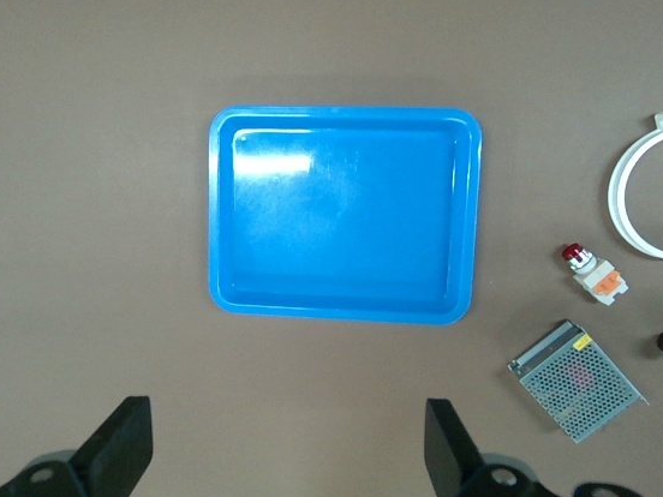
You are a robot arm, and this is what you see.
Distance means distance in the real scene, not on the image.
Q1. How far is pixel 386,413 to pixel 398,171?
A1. 32.5 centimeters

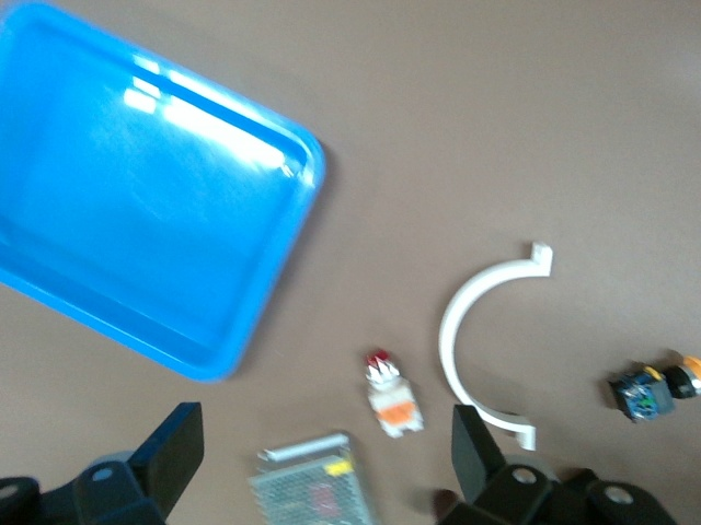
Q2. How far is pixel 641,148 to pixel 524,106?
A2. 11.4 centimeters

